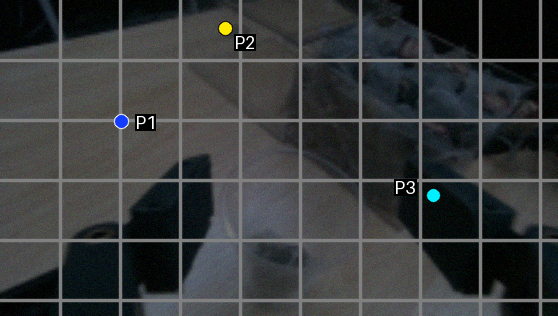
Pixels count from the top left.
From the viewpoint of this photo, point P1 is 29.5 cm away.
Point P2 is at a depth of 27.8 cm.
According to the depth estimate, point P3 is 8.1 cm from the camera.
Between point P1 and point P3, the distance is 30.1 cm.
